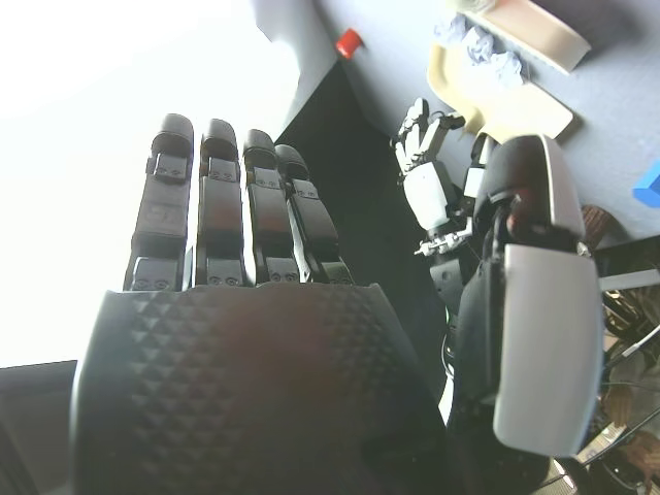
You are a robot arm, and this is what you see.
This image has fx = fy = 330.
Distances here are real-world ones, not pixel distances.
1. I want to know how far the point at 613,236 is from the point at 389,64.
17.7 inches or so.
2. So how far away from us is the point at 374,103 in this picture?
I'd say 29.5 inches.
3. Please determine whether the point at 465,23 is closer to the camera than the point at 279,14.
Yep
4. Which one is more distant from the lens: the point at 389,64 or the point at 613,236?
The point at 389,64 is further.
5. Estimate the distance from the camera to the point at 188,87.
Close to 19.9 inches.
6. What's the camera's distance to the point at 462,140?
The point at 462,140 sits about 22.7 inches away.
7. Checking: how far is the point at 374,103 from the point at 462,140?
About 10.3 inches.
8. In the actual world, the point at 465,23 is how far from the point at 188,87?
It's about 16.0 inches.
